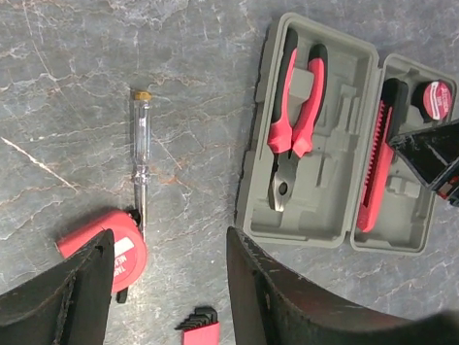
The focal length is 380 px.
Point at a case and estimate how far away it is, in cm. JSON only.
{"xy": [318, 218], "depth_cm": 38.4}
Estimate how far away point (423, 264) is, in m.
0.471
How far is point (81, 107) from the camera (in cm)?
29.3
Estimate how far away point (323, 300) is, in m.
0.080
